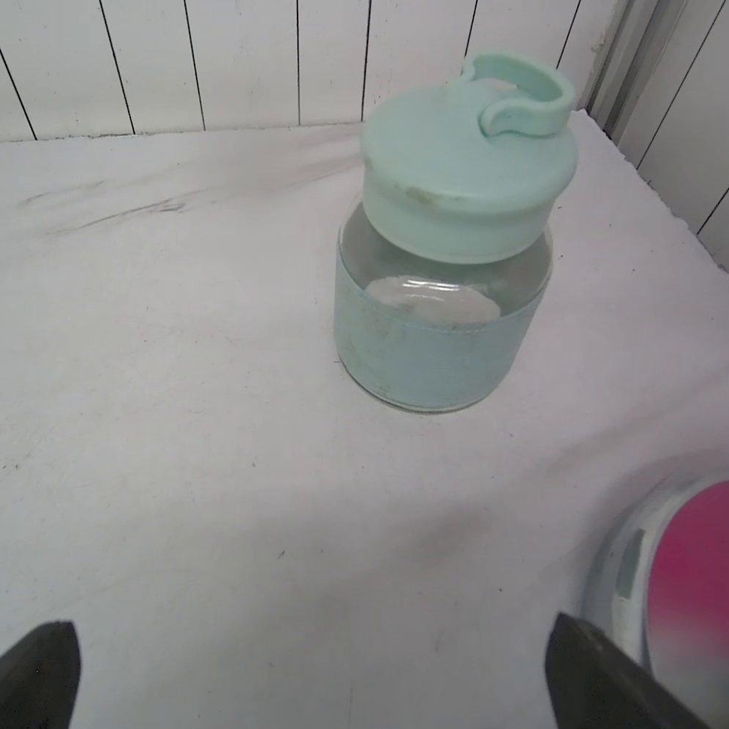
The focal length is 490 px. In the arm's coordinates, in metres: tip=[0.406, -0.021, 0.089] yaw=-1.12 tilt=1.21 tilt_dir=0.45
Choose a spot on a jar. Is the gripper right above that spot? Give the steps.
Jar: pixel (442, 294)
Spot straight below the gripper: (313, 718)
Error right in the picture ~ 0.041 m
Error up in the picture ~ 0.096 m
Picture right, in the arm's axes = (cos(yaw), sin(yaw)) = (cos(-1.12), sin(-1.12)) = (0.436, -0.900)
Picture up, in the arm's axes = (-sin(yaw), cos(yaw)) = (0.900, 0.436)
Move = error right * picture right + error up * picture up = 0.041 * (0.436, -0.900) + 0.096 * (0.900, 0.436) = (0.104, 0.005) m
New position = tip + move = (0.406, -0.021) + (0.104, 0.005) = (0.510, -0.016) m
Distance to move = sqrt(0.104**2 + 0.005**2) = 0.104 m
Lined up (within 0.02 m)? 0.104 >= 0.02, so no
